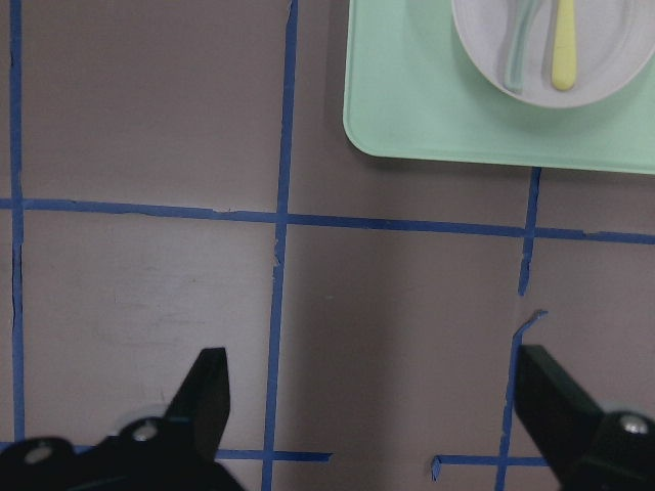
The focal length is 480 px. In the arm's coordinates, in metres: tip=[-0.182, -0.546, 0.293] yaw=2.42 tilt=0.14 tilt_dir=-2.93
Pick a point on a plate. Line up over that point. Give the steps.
Plate: pixel (615, 30)
Where the gripper would land: (328, 256)
Offset right in the image: about 0.266 m
Offset up in the image: about 0.206 m
Image right, in the arm's axes = (cos(yaw), sin(yaw)) = (cos(2.42), sin(2.42)) = (-0.751, 0.661)
Image up, in the arm's axes = (-sin(yaw), cos(yaw)) = (-0.661, -0.751)
Move = offset right * image right + offset up * image up = 0.266 * (-0.751, 0.661) + 0.206 * (-0.661, -0.751) = (-0.336, 0.021) m
Target = tip + move = (-0.182, -0.546) + (-0.336, 0.021) = (-0.518, -0.525) m
Distance to move = sqrt((-0.336)^2 + 0.021^2) = 0.337 m
Lined up before moving (within 0.02 m)? 0.337 >= 0.02, so no
